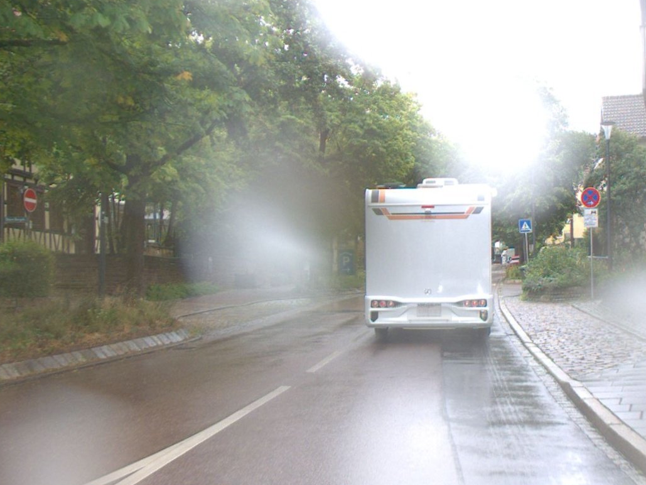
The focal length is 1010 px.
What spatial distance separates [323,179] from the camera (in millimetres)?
41661

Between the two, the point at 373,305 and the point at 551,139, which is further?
the point at 551,139

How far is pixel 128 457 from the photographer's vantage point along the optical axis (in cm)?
765

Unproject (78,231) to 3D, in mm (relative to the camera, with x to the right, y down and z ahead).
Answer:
(-9312, -387, 40032)

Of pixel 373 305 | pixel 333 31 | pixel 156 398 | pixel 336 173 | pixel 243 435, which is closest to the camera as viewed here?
pixel 243 435

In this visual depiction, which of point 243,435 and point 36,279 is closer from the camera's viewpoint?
point 243,435

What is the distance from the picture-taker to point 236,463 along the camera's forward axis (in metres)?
7.33

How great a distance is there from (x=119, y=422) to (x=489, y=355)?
8.91 meters

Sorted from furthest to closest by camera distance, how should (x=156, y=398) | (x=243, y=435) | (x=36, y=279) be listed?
(x=36, y=279) → (x=156, y=398) → (x=243, y=435)

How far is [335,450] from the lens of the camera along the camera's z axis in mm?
7860

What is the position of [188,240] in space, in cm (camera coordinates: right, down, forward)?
(-641, -10, 4931)

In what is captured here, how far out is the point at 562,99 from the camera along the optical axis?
62619mm

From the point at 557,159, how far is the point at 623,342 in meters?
43.0

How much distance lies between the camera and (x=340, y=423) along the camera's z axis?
9.07 m

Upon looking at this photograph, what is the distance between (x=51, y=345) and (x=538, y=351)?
23.3 ft

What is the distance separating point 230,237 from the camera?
4852 centimetres

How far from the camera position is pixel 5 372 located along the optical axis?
1341 centimetres

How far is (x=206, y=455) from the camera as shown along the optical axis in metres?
7.60

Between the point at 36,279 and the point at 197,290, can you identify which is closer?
the point at 36,279

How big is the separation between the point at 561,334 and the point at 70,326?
8.22 m

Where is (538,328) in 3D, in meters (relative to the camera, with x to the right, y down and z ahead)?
(4.12, 1.57, 19.11)

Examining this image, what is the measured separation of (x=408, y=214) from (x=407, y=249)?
0.57m

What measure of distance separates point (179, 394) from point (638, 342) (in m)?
7.52
